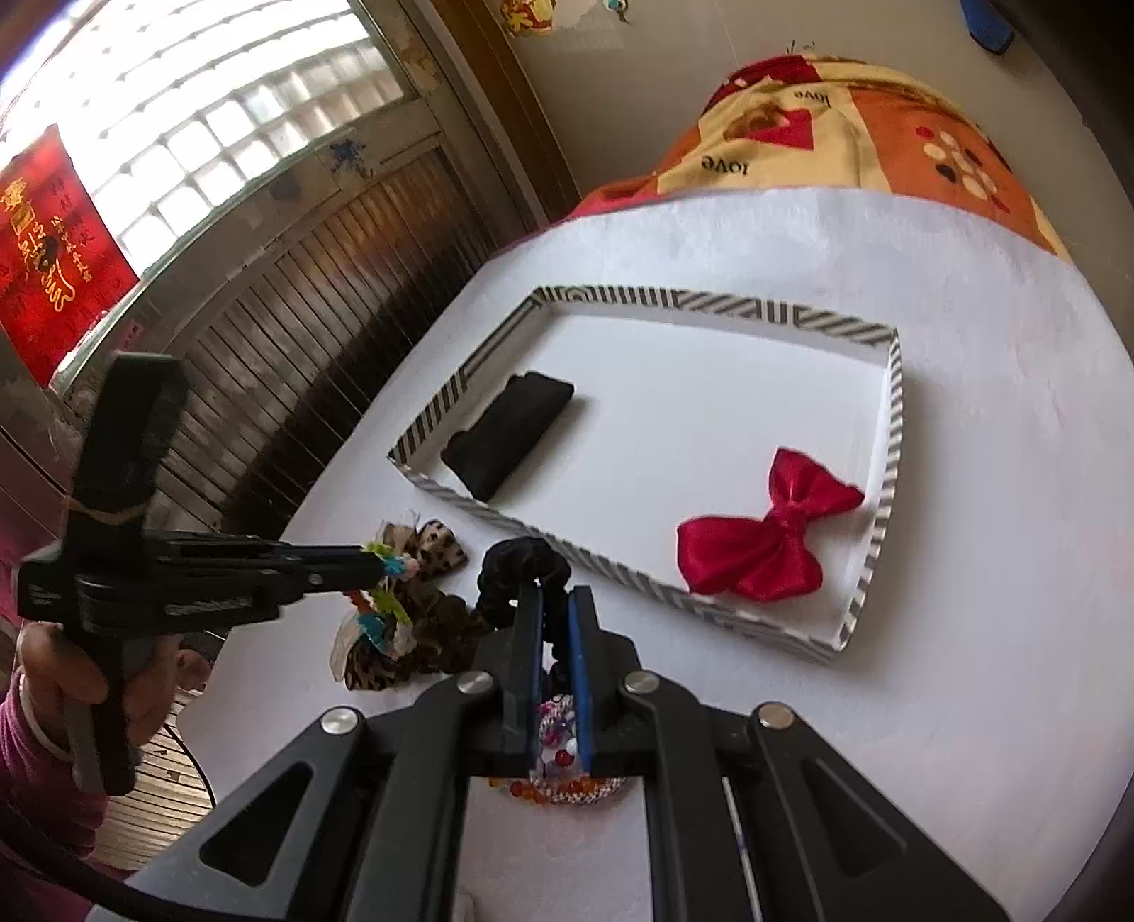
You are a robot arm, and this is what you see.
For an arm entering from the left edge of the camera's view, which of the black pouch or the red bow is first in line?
the black pouch
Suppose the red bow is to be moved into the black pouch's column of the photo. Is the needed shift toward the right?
no
